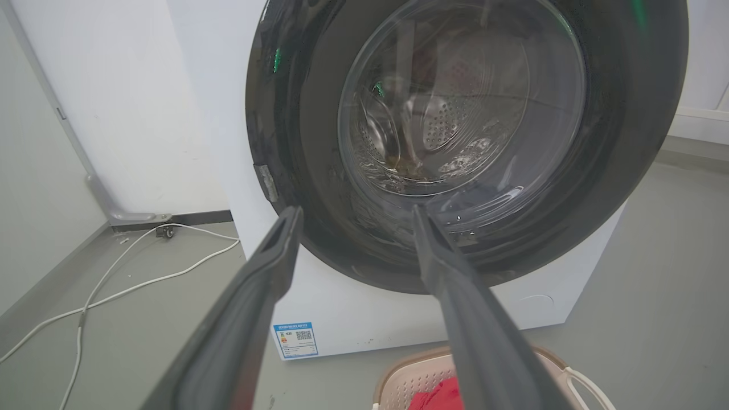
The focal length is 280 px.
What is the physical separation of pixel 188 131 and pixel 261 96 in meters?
0.838

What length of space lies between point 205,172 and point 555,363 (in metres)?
1.140

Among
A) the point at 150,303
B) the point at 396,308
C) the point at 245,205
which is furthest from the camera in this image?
the point at 150,303

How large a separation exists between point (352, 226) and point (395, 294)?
7.82 inches

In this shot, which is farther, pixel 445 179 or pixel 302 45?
pixel 445 179

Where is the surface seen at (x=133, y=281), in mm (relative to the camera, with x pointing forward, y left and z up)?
(893, 758, -284)

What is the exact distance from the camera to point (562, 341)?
24.19 inches

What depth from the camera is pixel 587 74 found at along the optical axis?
0.326 metres

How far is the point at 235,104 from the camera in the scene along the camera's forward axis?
32.2 cm

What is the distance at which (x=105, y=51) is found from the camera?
31.50 inches

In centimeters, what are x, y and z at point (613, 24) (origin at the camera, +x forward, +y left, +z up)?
(29.3, -27.5, 18.9)

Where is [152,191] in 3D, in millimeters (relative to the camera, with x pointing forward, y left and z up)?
(1062, 816, 15)

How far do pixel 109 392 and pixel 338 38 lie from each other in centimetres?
86.8

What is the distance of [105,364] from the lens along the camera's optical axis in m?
0.644

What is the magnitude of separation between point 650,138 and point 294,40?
0.451 m

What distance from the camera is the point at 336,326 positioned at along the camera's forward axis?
55.2 centimetres

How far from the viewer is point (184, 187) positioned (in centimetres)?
106.7

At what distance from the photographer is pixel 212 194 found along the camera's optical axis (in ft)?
3.605

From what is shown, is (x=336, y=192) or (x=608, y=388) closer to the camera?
(x=336, y=192)

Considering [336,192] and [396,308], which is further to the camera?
[396,308]

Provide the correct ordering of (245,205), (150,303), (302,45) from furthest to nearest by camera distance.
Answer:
1. (150,303)
2. (245,205)
3. (302,45)

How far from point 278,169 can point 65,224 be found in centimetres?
108.0

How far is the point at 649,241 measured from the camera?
85.7cm
